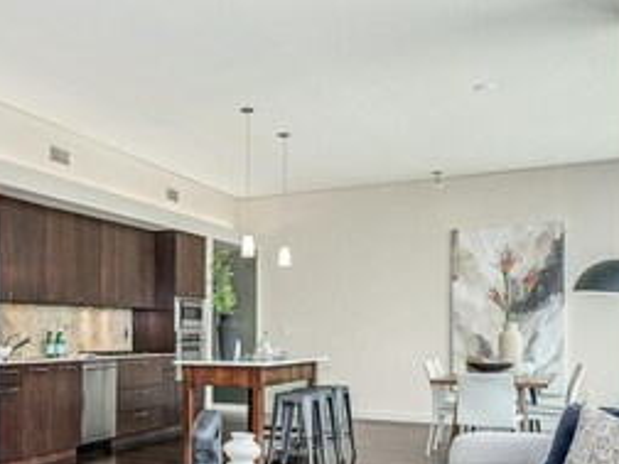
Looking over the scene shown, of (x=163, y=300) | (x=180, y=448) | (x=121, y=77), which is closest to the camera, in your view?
(x=121, y=77)

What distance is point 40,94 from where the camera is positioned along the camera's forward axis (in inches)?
230

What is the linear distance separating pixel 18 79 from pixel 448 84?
11.1ft

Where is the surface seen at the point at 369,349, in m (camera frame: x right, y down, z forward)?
(0.75, 1.62, 10.15)

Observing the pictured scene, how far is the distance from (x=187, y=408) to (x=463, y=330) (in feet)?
14.7

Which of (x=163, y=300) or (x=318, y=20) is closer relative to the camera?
(x=318, y=20)

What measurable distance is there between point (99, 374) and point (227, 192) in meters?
4.27

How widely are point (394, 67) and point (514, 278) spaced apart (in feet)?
15.1

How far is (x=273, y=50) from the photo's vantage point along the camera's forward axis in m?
5.36

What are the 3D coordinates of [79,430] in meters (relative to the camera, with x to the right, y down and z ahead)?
(-2.15, 1.87, 6.44)

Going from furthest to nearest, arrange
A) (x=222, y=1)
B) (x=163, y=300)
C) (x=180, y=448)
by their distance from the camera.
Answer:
(x=163, y=300) > (x=180, y=448) > (x=222, y=1)

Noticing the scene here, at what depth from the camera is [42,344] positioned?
22.8 feet

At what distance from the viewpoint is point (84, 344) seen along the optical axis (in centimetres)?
771

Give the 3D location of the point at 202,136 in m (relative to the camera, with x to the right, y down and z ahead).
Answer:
(-1.11, -0.95, 7.49)

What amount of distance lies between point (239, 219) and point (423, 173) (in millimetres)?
2720

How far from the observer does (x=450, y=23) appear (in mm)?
5183

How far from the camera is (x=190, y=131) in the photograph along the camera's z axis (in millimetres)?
7268

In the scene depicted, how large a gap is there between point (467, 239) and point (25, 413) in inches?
242

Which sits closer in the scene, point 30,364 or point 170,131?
point 30,364

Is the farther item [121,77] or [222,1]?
[121,77]

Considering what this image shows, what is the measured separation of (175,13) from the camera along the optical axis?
4613mm

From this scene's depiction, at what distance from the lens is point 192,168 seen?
29.3ft

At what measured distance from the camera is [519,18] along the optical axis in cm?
521
